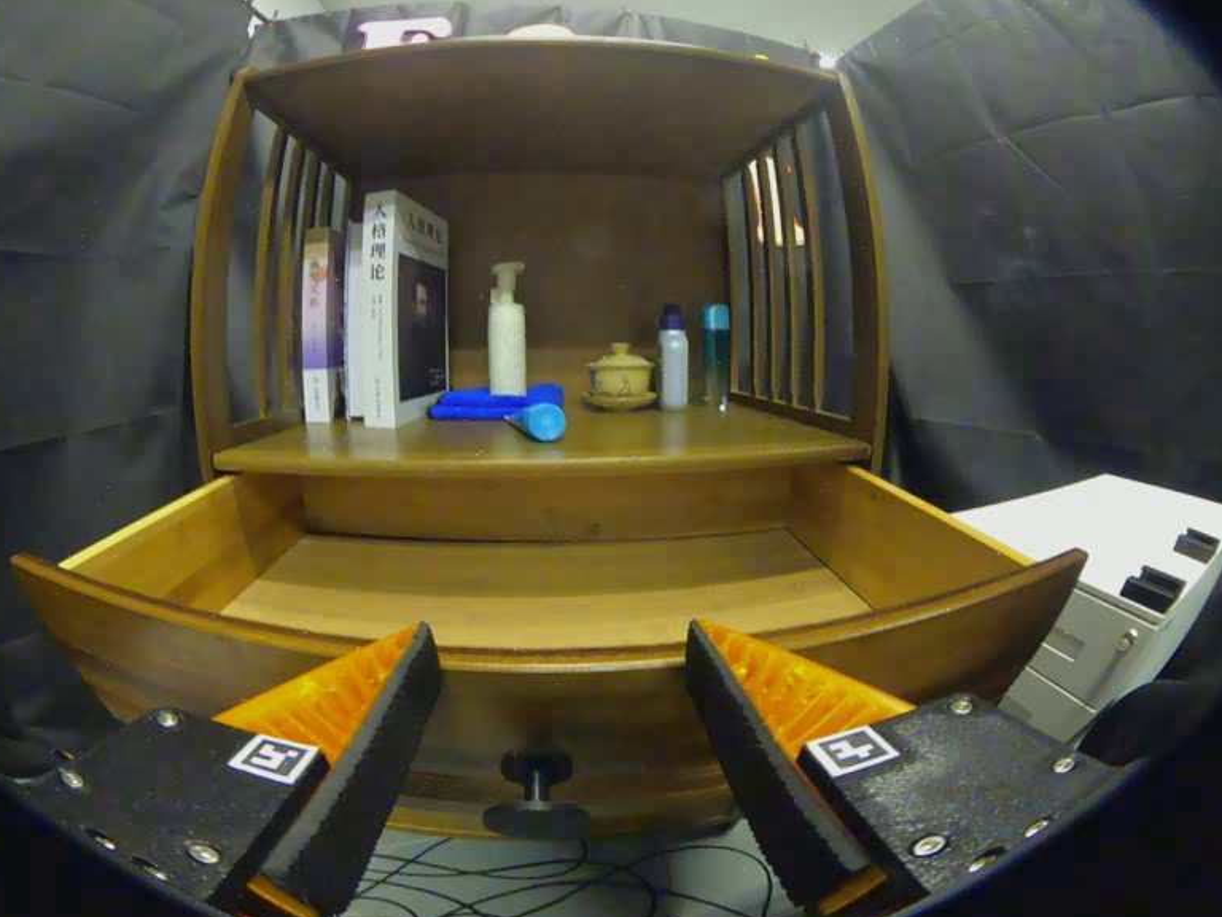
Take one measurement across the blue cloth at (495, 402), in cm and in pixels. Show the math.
True span ≈ 14.5 cm
Opposite edges: (431, 406), (563, 399)
Span in the image = √((563 − 431)² + (406 − 399)²) = 132 px
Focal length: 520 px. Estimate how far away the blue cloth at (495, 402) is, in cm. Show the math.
Depth = focal length × true span / span in the image = 520 × 14.5 / 132 = 57.1 cm
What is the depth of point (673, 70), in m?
0.356
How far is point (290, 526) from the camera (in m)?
0.433
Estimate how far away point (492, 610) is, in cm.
34.6
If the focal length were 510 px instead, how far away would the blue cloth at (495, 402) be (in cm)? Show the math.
Depth = focal length × true span / span in the image = 510 × 14.5 / 132 = 56.0 cm
